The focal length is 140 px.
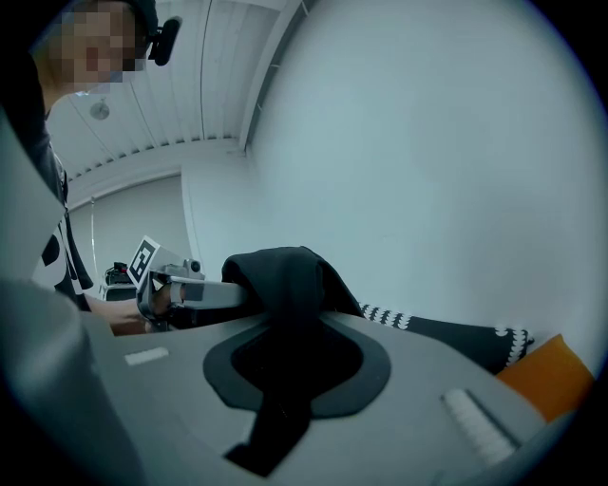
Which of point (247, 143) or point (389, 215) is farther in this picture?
point (247, 143)

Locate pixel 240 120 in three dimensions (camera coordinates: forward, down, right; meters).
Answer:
(1.428, -1.541, -0.791)

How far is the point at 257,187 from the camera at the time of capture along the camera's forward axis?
1755mm

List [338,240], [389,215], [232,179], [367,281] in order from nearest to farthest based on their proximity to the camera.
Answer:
[389,215], [367,281], [338,240], [232,179]

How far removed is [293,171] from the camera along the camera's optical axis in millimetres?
1032

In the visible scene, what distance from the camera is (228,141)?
1670 millimetres

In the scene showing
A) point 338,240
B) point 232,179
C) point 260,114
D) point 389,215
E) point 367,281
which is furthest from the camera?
point 232,179

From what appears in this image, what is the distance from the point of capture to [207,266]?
1.527 m

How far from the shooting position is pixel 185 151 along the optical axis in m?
1.421

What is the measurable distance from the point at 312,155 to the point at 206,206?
1.472 metres

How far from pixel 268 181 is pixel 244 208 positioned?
0.556m

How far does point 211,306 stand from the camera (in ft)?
0.406

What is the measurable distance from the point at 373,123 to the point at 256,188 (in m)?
1.673

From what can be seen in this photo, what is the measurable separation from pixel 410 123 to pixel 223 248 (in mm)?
1923

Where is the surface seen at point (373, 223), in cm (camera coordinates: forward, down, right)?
(58.8, -7.5, 30.9)

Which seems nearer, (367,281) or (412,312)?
(412,312)

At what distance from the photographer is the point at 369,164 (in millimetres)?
533

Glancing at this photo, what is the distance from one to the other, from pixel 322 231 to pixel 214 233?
1393 millimetres

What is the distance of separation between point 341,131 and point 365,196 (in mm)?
349

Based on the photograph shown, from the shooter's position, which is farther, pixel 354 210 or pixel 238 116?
pixel 238 116

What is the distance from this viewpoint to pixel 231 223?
5.560 feet

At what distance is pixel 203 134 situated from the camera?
141.2 cm

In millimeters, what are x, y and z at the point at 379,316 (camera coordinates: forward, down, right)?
(589, 360, 363)
